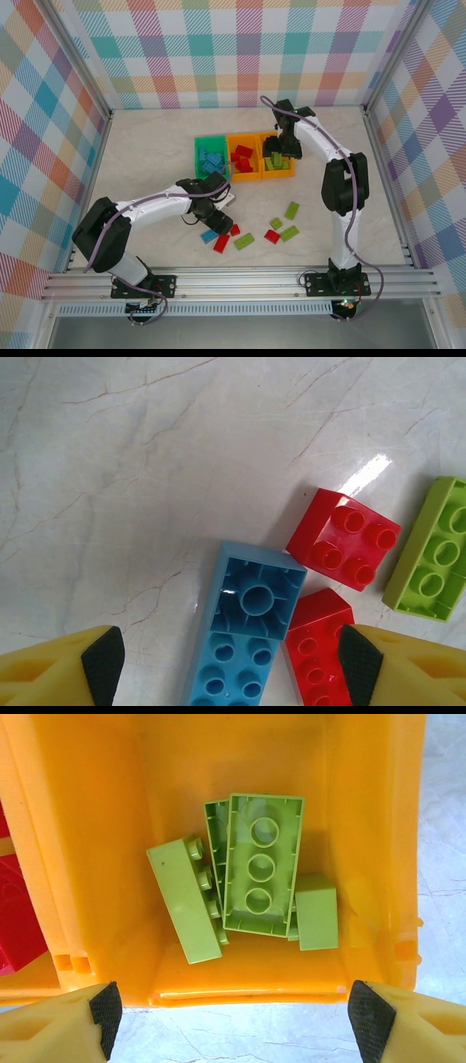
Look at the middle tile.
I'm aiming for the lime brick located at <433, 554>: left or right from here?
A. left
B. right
B.
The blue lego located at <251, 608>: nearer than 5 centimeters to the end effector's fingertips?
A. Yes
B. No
A.
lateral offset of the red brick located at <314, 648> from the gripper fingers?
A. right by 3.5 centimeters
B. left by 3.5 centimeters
A.
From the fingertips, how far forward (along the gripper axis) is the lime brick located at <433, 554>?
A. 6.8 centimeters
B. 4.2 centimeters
B.
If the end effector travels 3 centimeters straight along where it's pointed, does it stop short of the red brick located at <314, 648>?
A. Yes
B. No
B.
